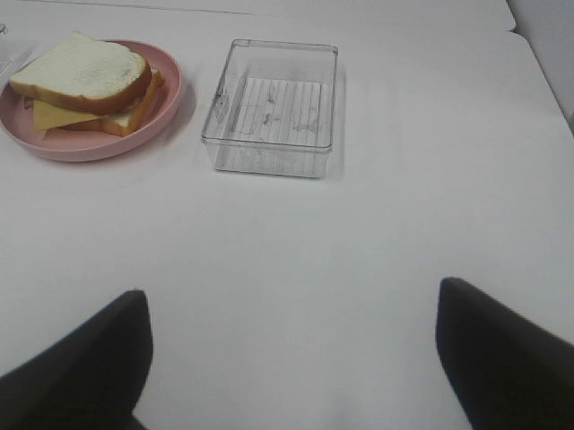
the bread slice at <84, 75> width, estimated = 13 centimetres
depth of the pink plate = 50 centimetres
